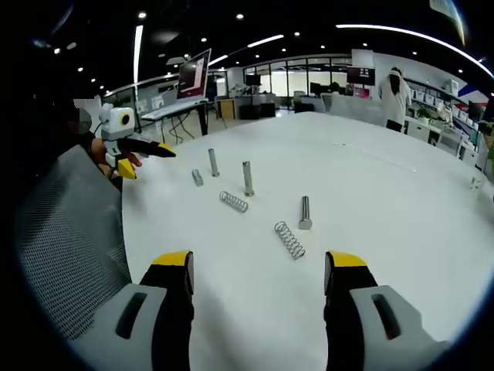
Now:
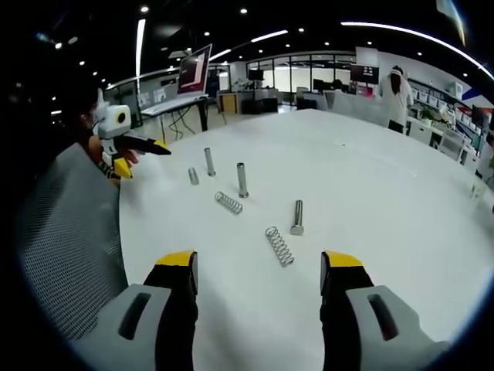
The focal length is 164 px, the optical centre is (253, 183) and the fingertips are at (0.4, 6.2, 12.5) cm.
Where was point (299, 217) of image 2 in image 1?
[306, 211]
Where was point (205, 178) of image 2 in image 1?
[209, 179]
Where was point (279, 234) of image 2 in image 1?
[288, 228]
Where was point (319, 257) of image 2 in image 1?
[324, 257]
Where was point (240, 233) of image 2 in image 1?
[247, 229]
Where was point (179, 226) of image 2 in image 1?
[184, 226]
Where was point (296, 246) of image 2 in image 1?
[304, 240]
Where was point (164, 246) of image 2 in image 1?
[165, 246]
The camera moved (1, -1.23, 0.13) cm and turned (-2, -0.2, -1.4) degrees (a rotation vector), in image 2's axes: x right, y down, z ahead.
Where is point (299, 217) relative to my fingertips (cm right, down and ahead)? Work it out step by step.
In image 1: (306, 211)
Lens distortion: too large to triangulate
Estimated depth ≈ 21.4 cm
Right of the camera ≈ 6.3 cm
Down from the camera ≈ 4.6 cm
From the fingertips = (right, down, depth) − fingertips = (6.3, 4.6, 21.4) − (0.4, 6.2, 12.5) = (5.9, -1.6, 8.9) cm
Between the fingers? no
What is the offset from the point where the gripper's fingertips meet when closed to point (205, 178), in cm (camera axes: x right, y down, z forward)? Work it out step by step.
In image 1: (209, 179)
Lens distortion: small
Corrected for the turn = (209, 179) rotated by (2, 0.2, 1.4) degrees = (210, 172)
Parallax in y = 172 − 178 = -6 px, too small to triangulate
Estimated depth ≈ 33.6 cm
Right of the camera ≈ -10.0 cm
Down from the camera ≈ -1.0 cm
From the fingertips = (right, down, depth) − fingertips = (-10.0, -1.0, 33.6) − (0.4, 6.2, 12.5) = (-10.4, -7.2, 21.1) cm
Between the fingers? no
